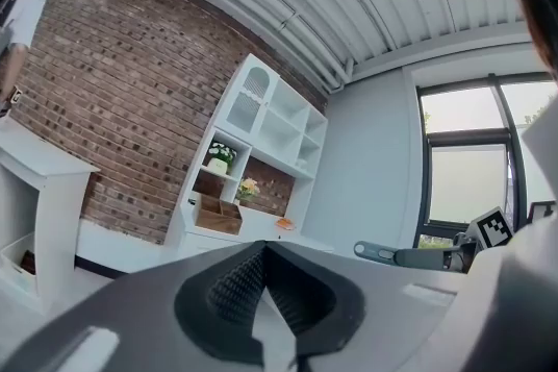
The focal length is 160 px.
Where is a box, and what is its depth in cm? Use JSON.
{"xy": [218, 216], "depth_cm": 60.9}
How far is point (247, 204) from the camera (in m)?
1.392
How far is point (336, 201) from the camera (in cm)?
152.8
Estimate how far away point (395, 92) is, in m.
1.378
